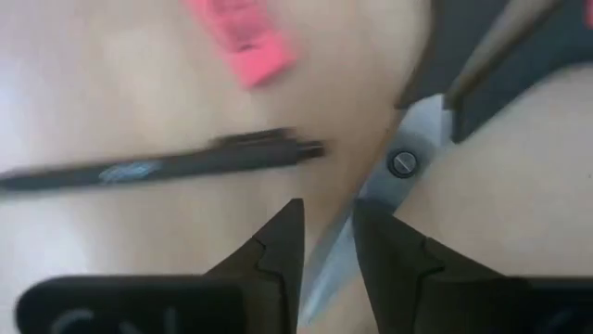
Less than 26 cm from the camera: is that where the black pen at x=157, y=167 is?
Yes.
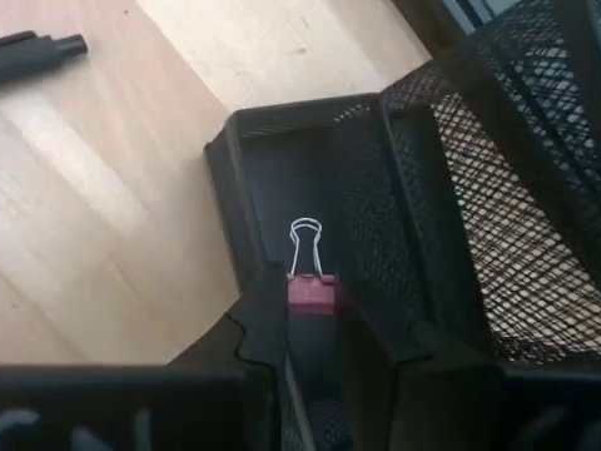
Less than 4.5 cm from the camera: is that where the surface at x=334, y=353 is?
No.
